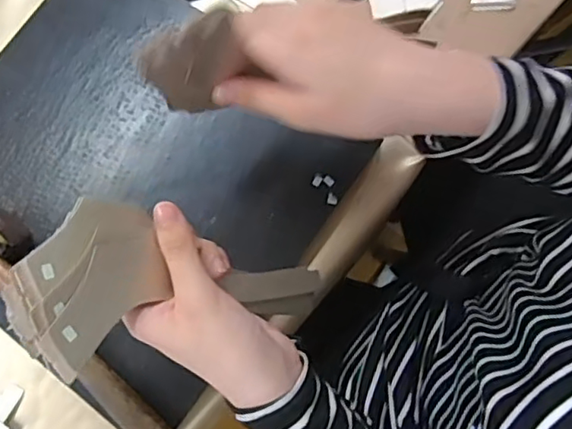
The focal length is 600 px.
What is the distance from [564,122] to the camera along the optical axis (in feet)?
1.137

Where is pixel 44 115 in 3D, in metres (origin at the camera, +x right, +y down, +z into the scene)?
(-0.198, -0.081, 0.472)

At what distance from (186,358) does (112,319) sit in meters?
0.049

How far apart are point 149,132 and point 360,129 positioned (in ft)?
0.671

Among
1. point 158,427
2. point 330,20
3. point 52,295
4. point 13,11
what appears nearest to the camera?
point 52,295

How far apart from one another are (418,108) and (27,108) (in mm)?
319

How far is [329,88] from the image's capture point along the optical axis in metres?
0.321

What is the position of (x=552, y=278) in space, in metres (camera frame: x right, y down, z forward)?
(0.162, 0.039, 0.382)

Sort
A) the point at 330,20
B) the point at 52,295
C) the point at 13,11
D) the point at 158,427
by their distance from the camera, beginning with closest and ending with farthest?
the point at 52,295
the point at 330,20
the point at 158,427
the point at 13,11

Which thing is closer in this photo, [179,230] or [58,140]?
[179,230]

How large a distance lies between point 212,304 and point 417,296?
238 mm

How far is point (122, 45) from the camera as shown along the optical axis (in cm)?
48.1

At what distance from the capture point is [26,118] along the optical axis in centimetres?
47.1

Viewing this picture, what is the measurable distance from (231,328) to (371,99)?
145 millimetres

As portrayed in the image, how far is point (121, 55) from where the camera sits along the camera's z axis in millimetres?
479

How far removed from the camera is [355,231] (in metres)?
0.472

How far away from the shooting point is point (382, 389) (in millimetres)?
490

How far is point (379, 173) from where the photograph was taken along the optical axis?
1.541 ft

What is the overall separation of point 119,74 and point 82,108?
0.041 metres

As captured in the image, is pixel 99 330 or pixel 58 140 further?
pixel 58 140

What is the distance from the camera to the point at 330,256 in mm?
471

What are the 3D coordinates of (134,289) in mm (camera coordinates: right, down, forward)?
(-82, 41, 320)

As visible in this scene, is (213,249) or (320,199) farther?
(320,199)
